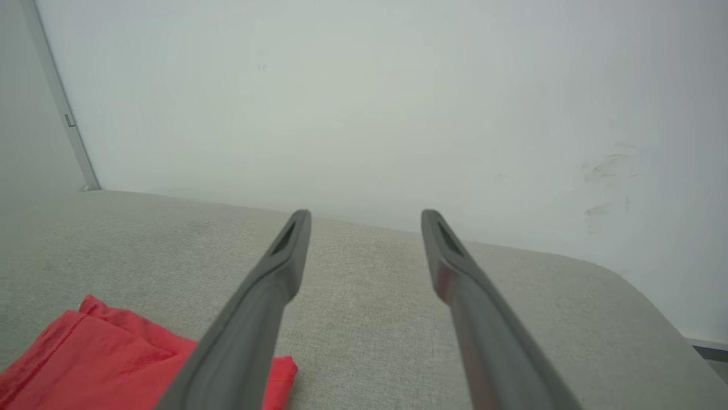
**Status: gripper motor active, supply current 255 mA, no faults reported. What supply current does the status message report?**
The reported supply current is 255 mA.

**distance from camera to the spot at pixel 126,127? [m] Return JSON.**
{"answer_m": 0.768}

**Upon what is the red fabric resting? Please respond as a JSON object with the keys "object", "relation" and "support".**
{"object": "red fabric", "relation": "on", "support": "grey surface"}

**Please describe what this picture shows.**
Two grey gripper fingers extend over a grey textured surface with a piece of red fabric at the lower left and a white wall behind.

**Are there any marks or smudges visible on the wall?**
Yes, there are.

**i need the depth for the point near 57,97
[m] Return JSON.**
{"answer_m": 0.748}

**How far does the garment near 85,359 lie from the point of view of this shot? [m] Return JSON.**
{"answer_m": 0.214}

